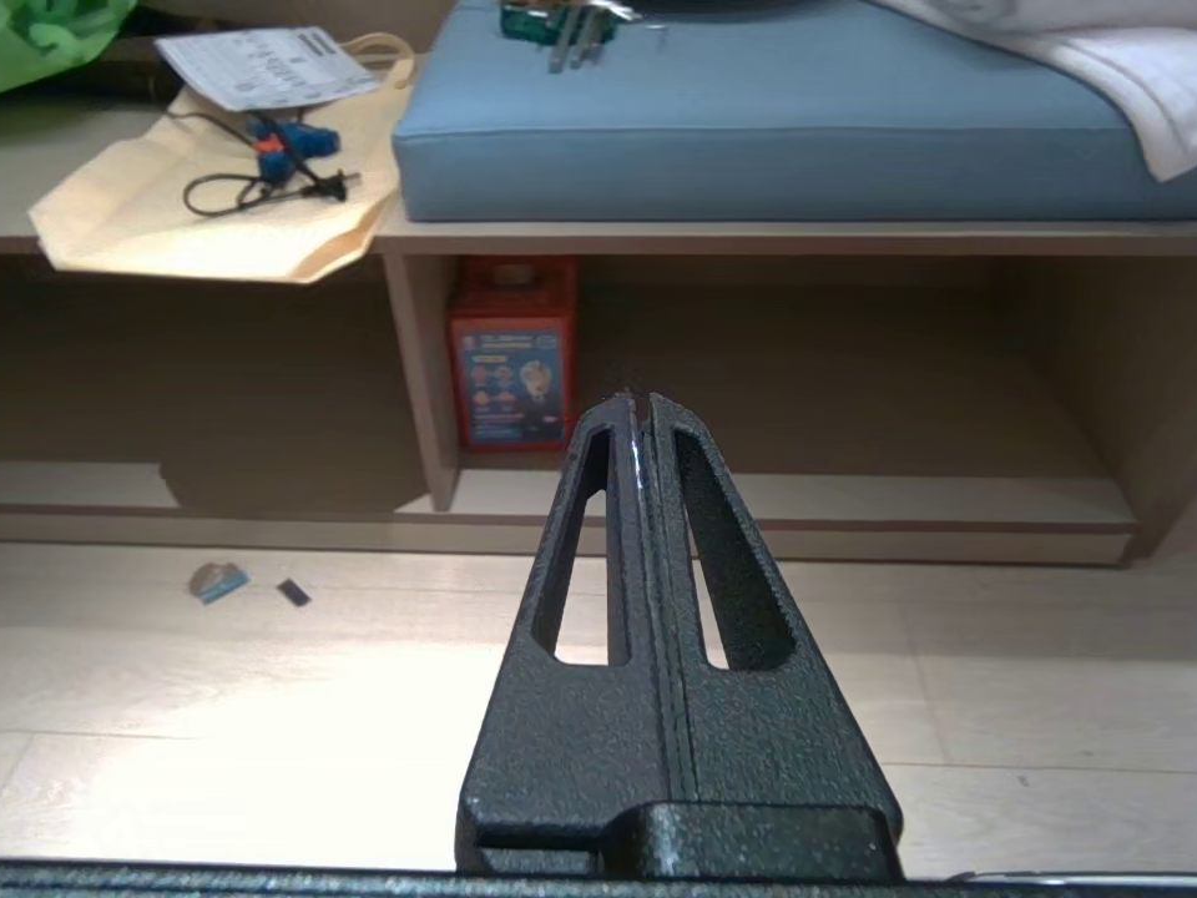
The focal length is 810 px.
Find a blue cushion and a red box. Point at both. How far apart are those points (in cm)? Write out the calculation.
Blue cushion: pixel (806, 110), depth ≈ 66.0 cm
Red box: pixel (511, 313), depth ≈ 89.3 cm
Difference in the image plane ≈ 28.5 cm
Depth difference = 89.3 - 66.0 = 23.3 cm
Distance = √(difference in the image plane² + depth difference²) = √(28.5² + 23.3²) = 36.8 cm
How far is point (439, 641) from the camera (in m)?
0.892
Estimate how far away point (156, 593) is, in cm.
94.6
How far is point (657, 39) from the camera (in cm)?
76.0
